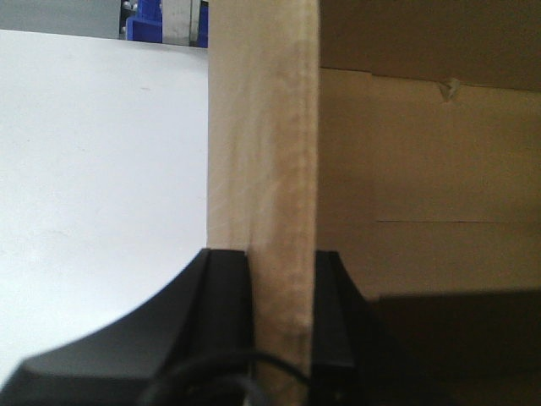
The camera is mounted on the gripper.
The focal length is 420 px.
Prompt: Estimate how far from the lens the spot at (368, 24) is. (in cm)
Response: 30.7 centimeters

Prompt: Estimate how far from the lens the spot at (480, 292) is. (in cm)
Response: 36.9 centimeters

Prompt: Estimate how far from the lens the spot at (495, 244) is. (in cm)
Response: 40.0 centimeters

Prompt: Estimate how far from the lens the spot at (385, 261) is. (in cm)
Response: 36.0 centimeters

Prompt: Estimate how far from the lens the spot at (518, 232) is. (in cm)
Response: 41.5 centimeters

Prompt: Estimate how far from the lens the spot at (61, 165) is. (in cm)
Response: 52.2 centimeters

